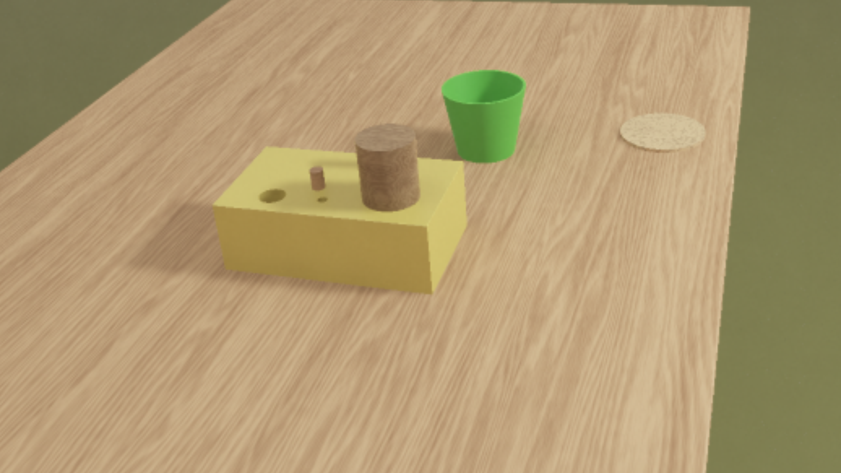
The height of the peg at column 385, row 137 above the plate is 6.0 cm.
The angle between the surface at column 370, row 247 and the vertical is 0°.
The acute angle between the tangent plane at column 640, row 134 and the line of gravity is 90°.
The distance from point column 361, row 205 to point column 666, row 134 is 40.1 cm.
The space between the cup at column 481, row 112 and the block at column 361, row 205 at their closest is 11.5 cm.
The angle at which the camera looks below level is 32°.
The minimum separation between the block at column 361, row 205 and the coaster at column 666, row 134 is 23.5 cm.
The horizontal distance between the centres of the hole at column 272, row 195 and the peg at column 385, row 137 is 11.2 cm.
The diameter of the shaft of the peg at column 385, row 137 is 5.3 cm.
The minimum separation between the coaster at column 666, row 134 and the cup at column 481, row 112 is 11.6 cm.
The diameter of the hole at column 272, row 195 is 2.6 cm.
